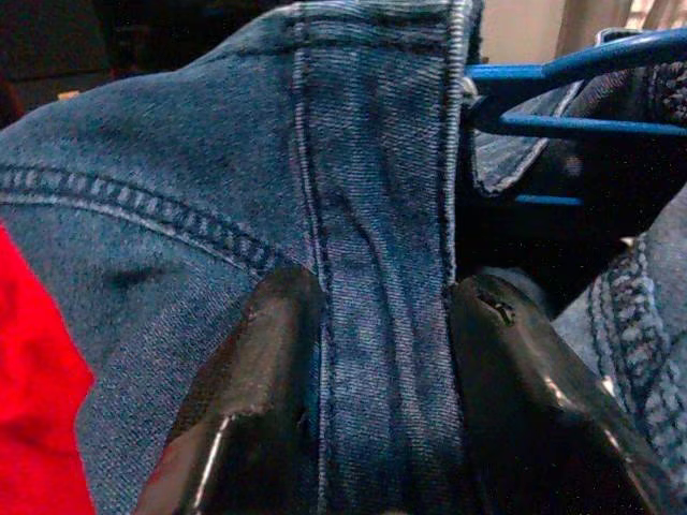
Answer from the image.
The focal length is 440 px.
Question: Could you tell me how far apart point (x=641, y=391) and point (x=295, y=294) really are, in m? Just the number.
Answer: 0.075

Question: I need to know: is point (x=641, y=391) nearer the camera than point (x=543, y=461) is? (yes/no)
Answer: no

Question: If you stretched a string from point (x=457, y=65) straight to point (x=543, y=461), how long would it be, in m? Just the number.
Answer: 0.071

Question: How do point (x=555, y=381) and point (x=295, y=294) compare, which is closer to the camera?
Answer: point (x=555, y=381)

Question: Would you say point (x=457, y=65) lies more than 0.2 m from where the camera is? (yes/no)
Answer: no

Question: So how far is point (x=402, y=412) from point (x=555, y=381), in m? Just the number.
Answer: 0.037

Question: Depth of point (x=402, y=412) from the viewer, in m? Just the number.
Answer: 0.091

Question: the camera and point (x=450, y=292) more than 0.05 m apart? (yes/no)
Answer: yes

